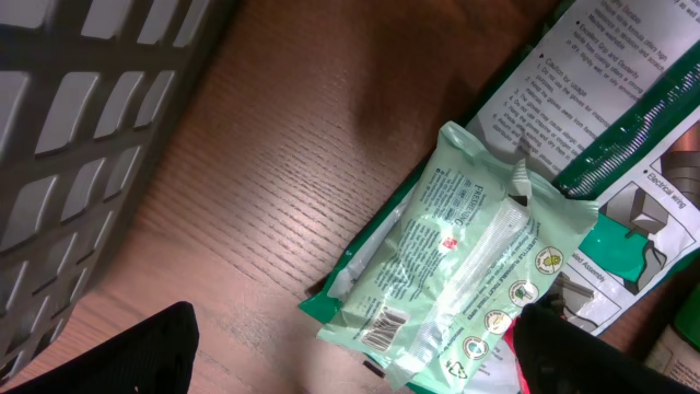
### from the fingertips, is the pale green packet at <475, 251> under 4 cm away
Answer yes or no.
no

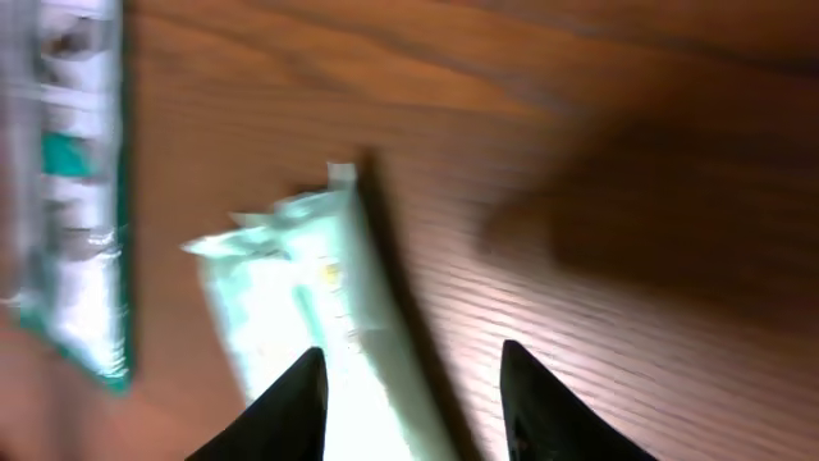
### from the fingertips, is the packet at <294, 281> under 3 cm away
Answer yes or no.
no

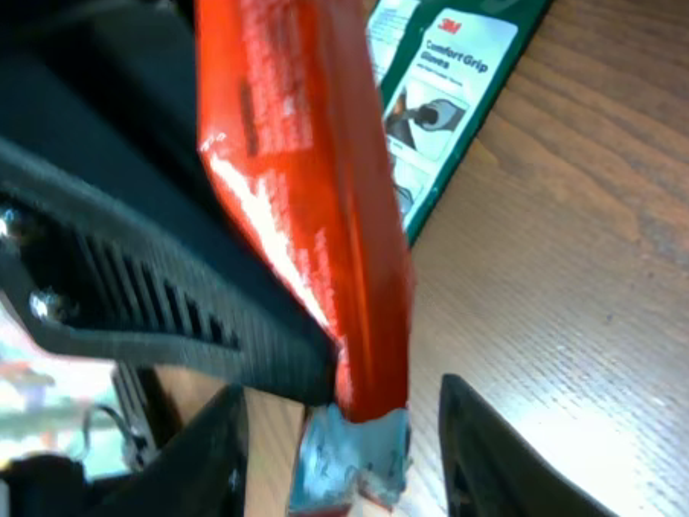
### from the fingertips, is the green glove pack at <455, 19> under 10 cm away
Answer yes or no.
no

